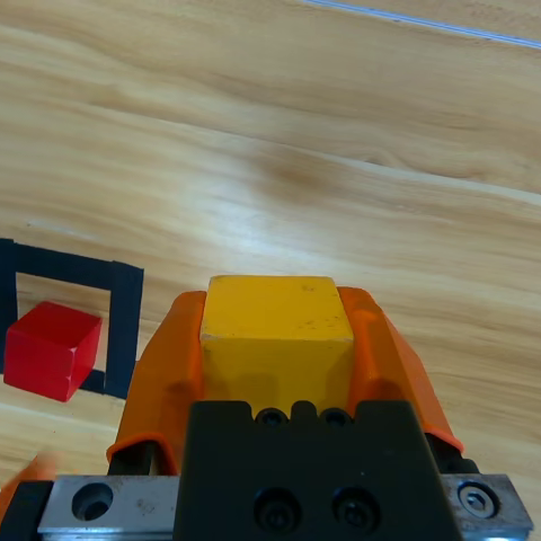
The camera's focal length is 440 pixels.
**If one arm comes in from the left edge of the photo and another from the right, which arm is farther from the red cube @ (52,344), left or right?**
Right.

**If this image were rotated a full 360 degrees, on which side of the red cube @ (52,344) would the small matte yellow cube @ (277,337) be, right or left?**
Right.

